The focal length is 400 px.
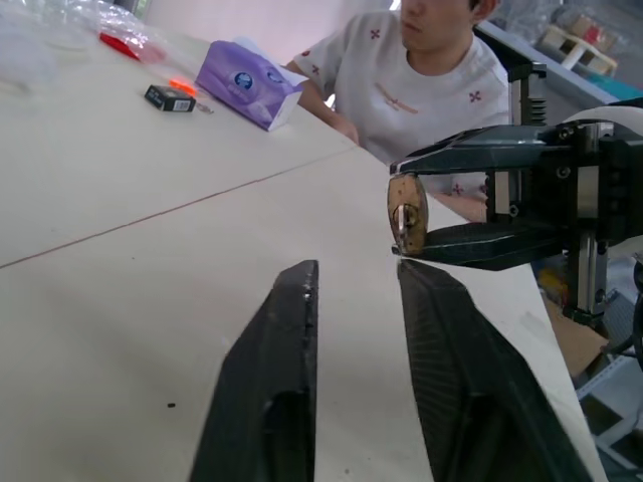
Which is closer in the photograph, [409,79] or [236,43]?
[236,43]

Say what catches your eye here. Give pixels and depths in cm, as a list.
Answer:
- person (421, 71): 84.7 cm

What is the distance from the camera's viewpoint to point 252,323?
71mm

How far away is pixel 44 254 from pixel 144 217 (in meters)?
0.071

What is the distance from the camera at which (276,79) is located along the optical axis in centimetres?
51.2

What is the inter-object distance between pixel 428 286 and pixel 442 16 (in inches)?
32.70

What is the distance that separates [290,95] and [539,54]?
4.161ft

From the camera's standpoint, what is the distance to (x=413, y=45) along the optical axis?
0.809 metres

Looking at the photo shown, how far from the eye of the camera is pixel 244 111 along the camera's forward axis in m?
0.520

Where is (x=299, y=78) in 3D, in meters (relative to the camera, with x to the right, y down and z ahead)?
(-0.032, -0.239, 0.567)

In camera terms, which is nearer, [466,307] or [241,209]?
[466,307]

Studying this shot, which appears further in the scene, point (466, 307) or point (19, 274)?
point (19, 274)

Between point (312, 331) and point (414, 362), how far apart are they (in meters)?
0.025

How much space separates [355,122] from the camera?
920 mm

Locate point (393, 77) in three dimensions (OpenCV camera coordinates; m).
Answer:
(0.156, -0.369, 0.869)

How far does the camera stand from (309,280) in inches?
3.26

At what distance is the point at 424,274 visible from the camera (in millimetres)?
87

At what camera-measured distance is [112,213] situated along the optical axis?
25.1cm
